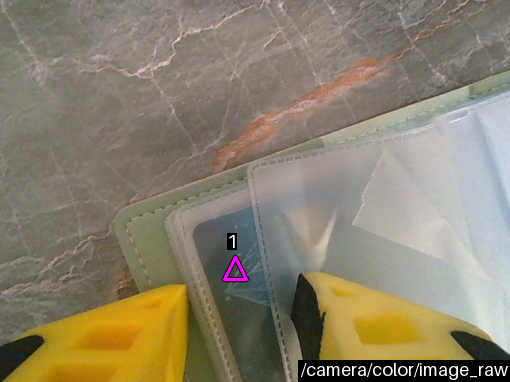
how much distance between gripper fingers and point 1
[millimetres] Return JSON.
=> {"estimate_mm": 7}
